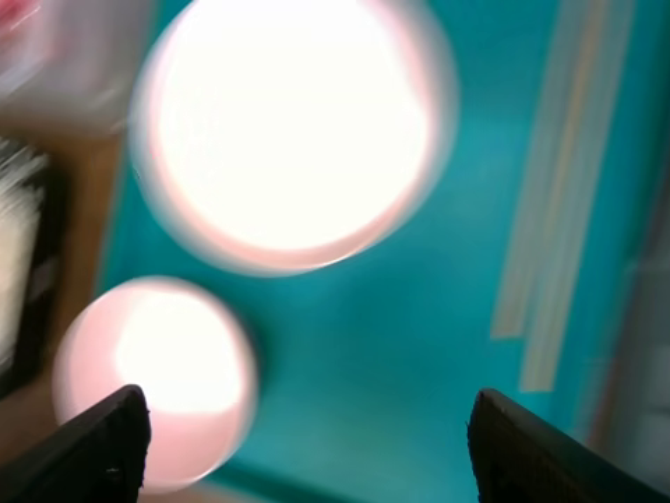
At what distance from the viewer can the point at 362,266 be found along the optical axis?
277mm

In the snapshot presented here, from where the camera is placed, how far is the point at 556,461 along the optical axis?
67mm

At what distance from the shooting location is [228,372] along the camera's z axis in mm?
279

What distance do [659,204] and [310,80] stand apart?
20.0 centimetres

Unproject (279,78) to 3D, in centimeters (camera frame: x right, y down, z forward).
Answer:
(-3.4, -10.6, 27.7)

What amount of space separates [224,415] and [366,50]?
234mm

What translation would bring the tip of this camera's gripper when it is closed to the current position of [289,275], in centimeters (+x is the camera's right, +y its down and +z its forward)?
(-2.3, -1.9, 18.9)

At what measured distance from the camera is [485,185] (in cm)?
26.5

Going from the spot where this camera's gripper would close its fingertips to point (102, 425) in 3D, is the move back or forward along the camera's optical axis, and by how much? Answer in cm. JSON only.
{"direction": "back", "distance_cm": 2.1}

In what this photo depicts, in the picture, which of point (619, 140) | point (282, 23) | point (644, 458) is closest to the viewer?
point (644, 458)

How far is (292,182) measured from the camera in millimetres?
278

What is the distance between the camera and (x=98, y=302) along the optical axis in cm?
25.5

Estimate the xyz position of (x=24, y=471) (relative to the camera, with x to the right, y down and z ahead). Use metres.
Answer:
(-0.042, 0.030, 0.058)

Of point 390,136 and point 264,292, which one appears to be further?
point 264,292

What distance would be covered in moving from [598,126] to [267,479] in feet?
0.932

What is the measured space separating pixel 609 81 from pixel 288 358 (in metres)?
0.241

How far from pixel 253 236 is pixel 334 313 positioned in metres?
0.069

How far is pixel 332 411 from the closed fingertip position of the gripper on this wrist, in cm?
19.7

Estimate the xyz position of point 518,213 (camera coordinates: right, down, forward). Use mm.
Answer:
(103, -22, 263)

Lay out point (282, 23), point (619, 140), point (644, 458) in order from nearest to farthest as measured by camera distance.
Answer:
point (644, 458)
point (619, 140)
point (282, 23)

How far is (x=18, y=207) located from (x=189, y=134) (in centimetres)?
14.3

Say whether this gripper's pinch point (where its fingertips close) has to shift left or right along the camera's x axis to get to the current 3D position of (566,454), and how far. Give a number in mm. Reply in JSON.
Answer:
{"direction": "right", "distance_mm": 40}

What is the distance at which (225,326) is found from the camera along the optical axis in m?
0.278

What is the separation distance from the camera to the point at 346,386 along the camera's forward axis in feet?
0.915

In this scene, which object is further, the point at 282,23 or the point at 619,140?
the point at 282,23

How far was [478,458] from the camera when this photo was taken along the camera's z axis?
9.5cm
